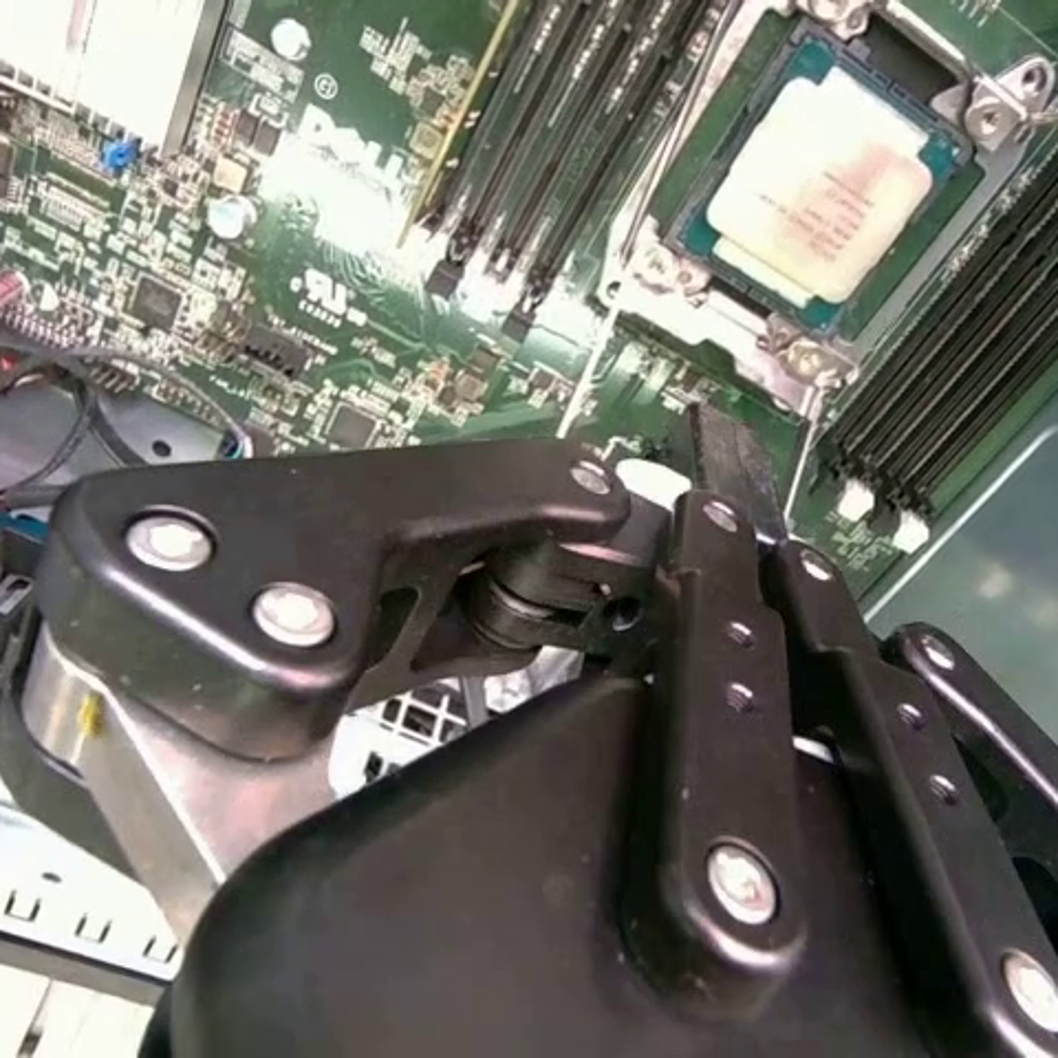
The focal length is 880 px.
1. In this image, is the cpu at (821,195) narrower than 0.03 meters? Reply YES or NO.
NO
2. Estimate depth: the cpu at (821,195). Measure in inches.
8.1 inches
